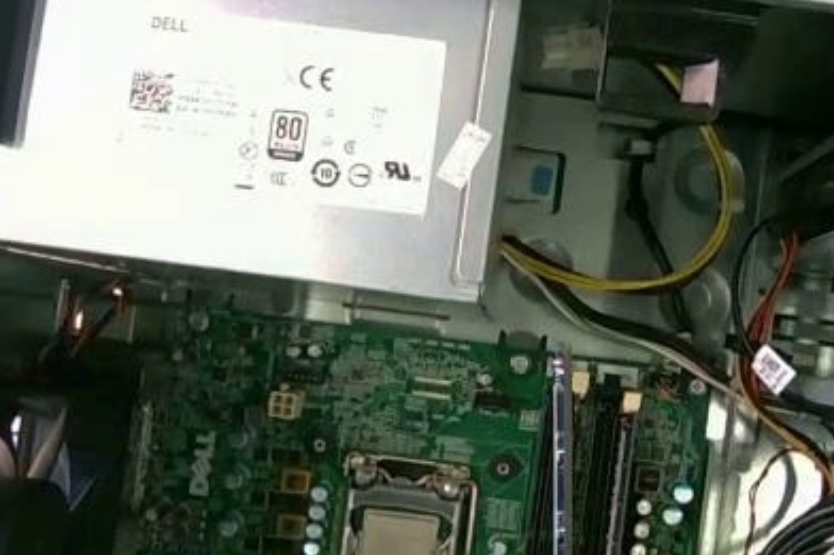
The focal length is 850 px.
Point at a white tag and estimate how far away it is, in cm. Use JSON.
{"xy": [471, 141], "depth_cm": 20.3}
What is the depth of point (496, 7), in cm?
20.3
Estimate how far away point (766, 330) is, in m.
0.309
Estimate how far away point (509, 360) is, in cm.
34.3
